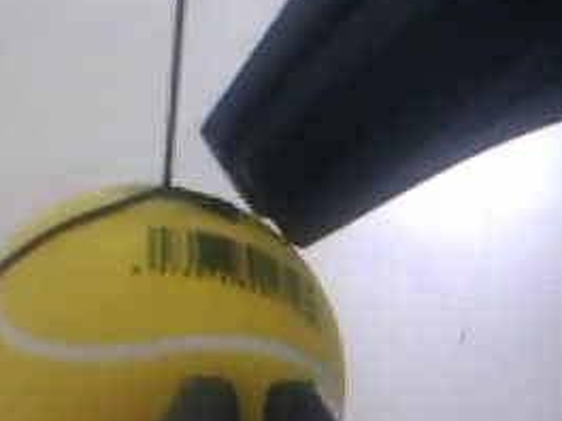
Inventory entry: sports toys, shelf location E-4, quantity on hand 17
[request] What's the distance to the yellow tennis ball at pixel <71, 388> from the camera position (cm)?
[reply] 11.9 cm
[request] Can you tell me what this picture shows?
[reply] A yellow ball with a barcode, a curved white line and a dark cord sits on a pale surface beside a large black object, with two dark gripper tips at the bottom edge.
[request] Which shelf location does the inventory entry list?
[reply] The entry lists shelf location E-4.
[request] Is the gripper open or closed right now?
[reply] Slightly open
